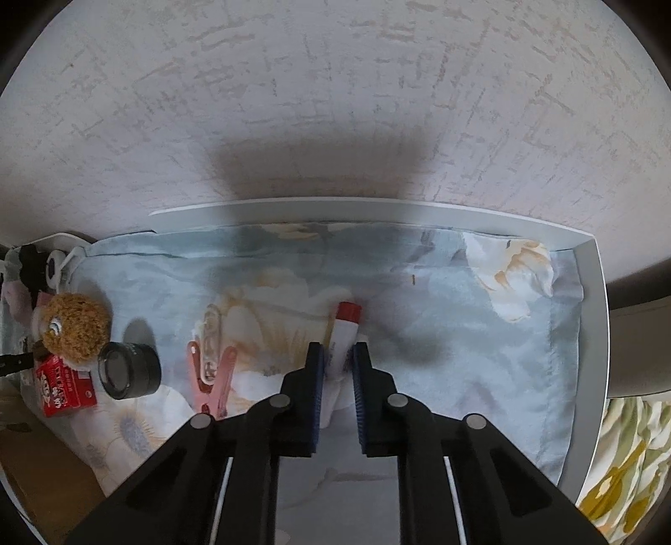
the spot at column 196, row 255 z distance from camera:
17 centimeters.
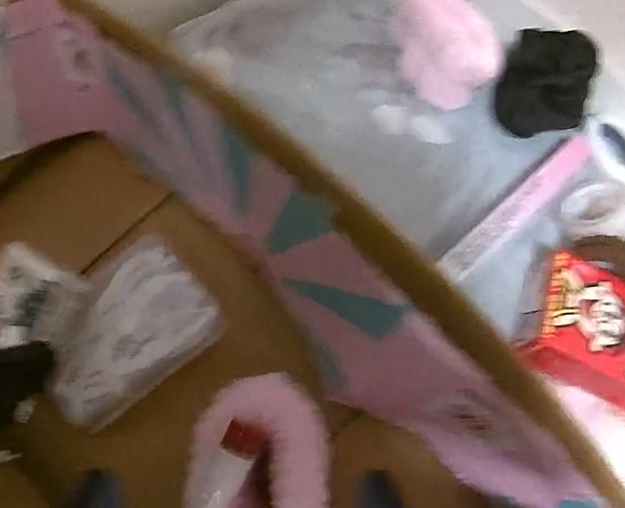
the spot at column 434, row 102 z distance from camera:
29 centimeters.
